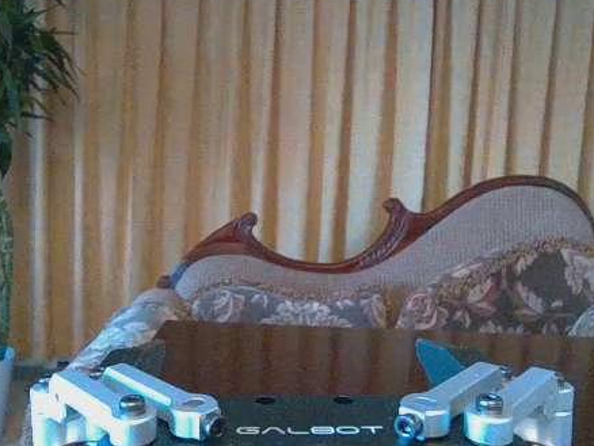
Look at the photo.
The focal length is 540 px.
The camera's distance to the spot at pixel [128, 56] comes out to 2.5 m.
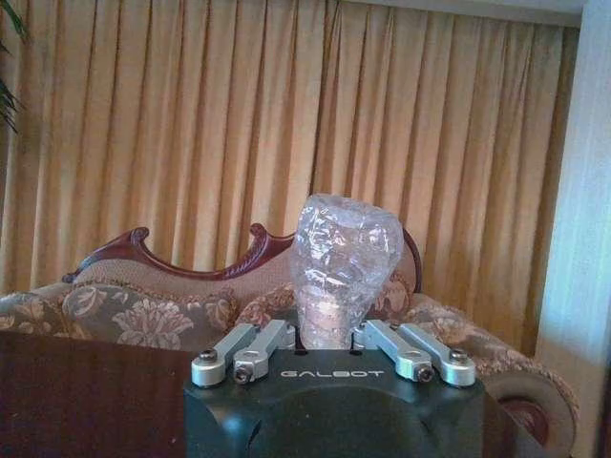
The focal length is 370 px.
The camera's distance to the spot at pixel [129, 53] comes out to 2.3 m.
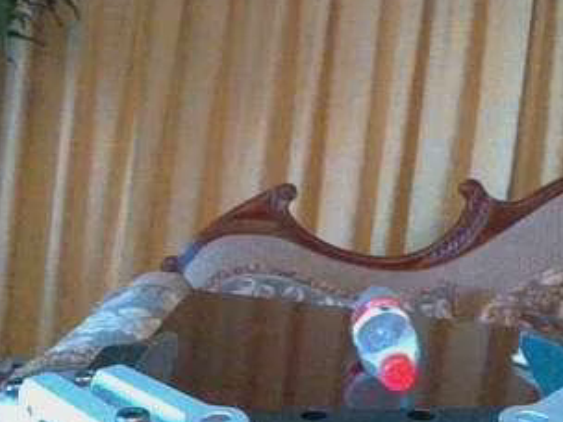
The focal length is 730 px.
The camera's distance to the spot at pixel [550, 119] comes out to 2.7 m.
